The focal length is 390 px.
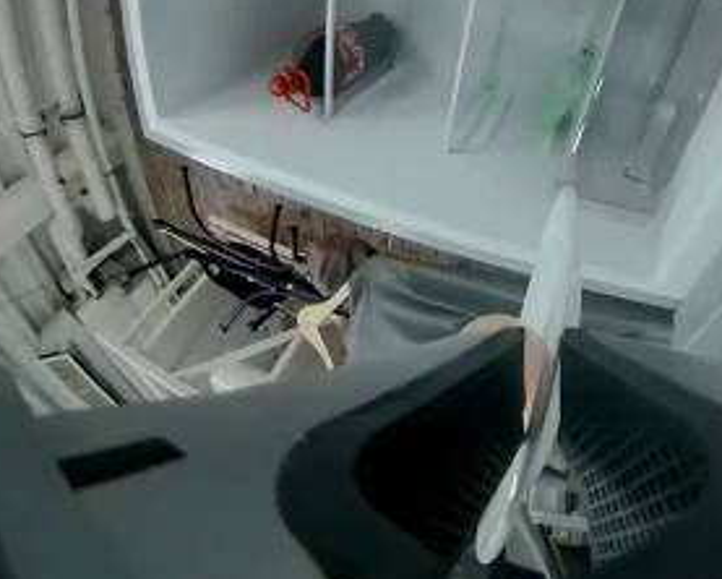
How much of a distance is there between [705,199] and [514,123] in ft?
1.299

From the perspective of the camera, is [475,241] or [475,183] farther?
[475,183]

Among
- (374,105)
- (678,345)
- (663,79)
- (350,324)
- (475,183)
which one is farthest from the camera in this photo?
(350,324)

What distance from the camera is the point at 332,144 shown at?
57.1cm

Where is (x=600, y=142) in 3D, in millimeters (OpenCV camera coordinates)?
(279, -167, 390)

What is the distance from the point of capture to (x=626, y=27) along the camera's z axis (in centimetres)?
27.8

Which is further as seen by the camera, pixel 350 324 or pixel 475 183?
pixel 350 324

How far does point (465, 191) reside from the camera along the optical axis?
503 mm

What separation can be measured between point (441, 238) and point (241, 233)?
4.305 ft

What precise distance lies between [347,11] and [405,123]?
34.6cm

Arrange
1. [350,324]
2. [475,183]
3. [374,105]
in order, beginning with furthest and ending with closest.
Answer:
[350,324] > [374,105] > [475,183]

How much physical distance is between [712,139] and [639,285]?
0.651 ft

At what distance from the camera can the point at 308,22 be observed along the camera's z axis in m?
0.730

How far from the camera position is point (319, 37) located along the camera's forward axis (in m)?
0.561

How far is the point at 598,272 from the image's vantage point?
413 millimetres

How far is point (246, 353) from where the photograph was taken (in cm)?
134.2

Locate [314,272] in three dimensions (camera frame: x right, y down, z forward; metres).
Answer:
(-0.098, -0.034, 0.901)

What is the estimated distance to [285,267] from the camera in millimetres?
1013

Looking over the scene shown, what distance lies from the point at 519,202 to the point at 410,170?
0.157m

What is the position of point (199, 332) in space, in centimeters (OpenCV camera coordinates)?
(-62.1, 18.0, 168.5)

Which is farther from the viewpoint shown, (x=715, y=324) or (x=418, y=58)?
(x=418, y=58)

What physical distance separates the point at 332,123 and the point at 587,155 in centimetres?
39.0

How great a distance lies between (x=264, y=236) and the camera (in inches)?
69.78
